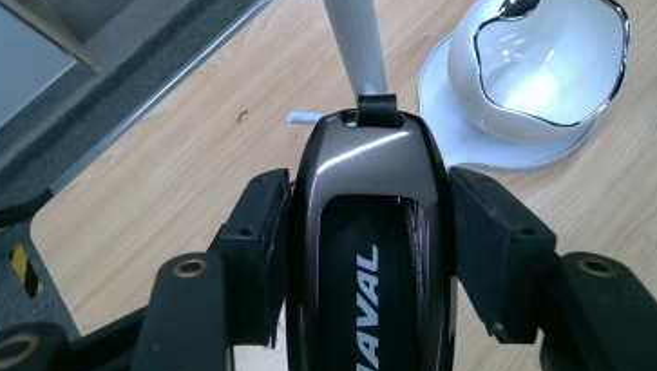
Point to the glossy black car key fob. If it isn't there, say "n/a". (x=371, y=259)
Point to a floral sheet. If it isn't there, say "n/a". n/a
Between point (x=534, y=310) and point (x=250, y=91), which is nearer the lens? Point (x=534, y=310)
